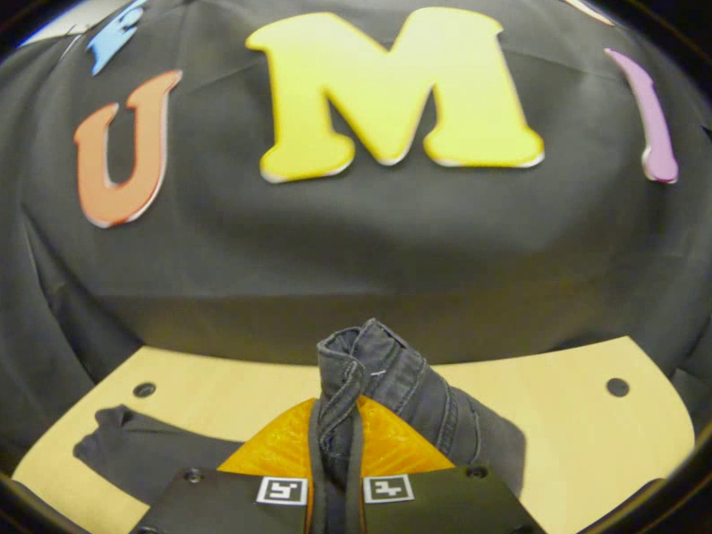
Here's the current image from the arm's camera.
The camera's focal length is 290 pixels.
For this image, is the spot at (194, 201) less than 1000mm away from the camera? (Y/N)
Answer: Y
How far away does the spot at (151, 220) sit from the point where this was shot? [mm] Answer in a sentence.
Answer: The spot at (151, 220) sits 483mm from the camera.
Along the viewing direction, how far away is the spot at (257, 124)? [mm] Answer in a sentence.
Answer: Judging by eye, the spot at (257, 124) is 386mm from the camera.
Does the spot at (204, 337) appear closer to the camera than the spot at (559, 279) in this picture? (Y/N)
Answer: N
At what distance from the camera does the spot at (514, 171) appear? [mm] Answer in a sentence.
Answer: The distance between the lens and the spot at (514, 171) is 373mm.
